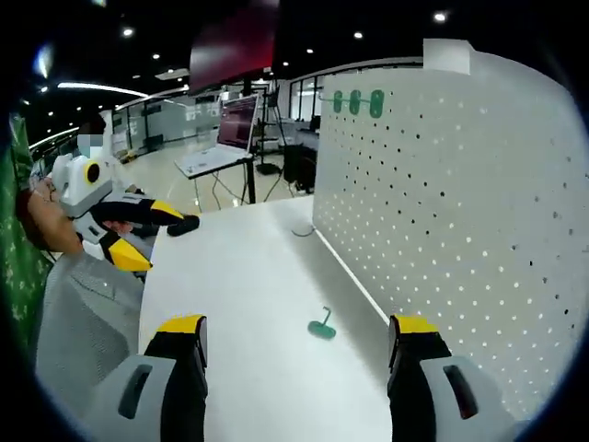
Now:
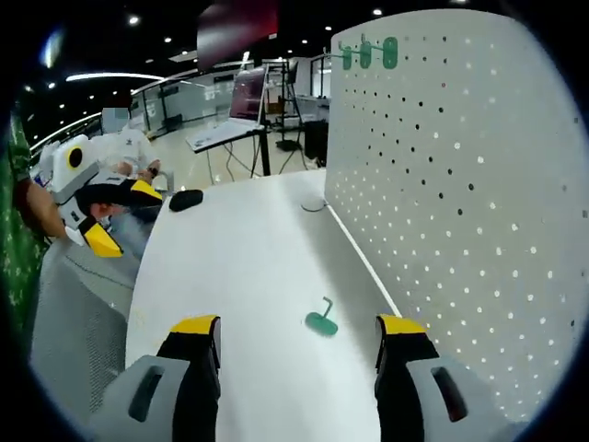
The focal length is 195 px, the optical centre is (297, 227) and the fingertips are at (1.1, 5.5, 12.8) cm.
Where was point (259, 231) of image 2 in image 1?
[257, 255]
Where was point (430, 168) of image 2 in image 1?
[406, 201]
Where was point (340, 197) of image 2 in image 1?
[328, 223]
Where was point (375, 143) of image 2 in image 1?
[360, 179]
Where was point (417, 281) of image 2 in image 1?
[409, 299]
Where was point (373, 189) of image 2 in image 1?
[358, 217]
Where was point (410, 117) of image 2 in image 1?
[392, 159]
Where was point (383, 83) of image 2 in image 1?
[369, 129]
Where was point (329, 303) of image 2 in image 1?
[328, 311]
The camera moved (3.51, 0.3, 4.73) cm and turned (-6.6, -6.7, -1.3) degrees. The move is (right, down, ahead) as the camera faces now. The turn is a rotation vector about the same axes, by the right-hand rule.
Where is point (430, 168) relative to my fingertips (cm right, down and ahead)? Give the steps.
In image 1: (406, 201)
Lens distortion: too large to triangulate
Depth ≈ 15.0 cm
Right of the camera ≈ 12.8 cm
Down from the camera ≈ -5.8 cm
Offset = (right, down, depth) − fingertips = (12.8, -5.8, 15.0) − (1.1, 5.5, 12.8) = (11.7, -11.3, 2.2) cm
Between the fingers? no
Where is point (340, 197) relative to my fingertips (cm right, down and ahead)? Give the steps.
In image 1: (328, 223)
Lens distortion: too large to triangulate
Depth ≈ 36.2 cm
Right of the camera ≈ 8.3 cm
Down from the camera ≈ -5.8 cm
Offset = (right, down, depth) − fingertips = (8.3, -5.8, 36.2) − (1.1, 5.5, 12.8) = (7.2, -11.3, 23.4) cm
Between the fingers? no
